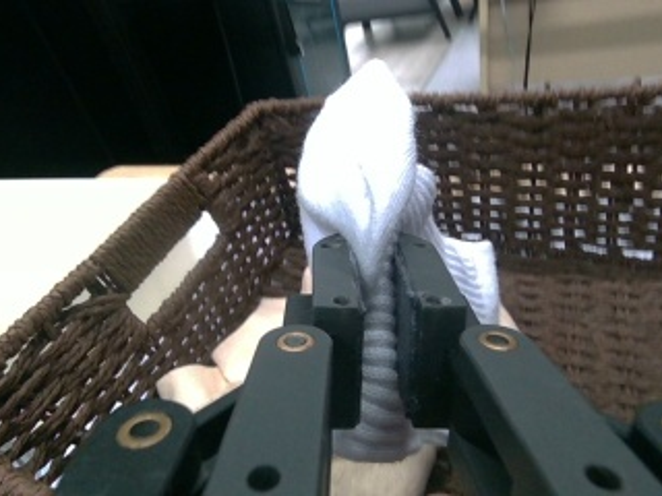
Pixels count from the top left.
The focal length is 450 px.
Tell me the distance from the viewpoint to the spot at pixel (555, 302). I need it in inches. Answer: 10.7 inches
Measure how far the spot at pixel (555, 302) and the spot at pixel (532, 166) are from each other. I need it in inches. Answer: 3.3 inches
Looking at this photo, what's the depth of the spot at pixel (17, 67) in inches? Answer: 45.9 inches
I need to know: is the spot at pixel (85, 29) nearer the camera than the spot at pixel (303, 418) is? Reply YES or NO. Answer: NO
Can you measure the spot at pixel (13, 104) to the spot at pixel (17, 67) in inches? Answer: 3.9 inches
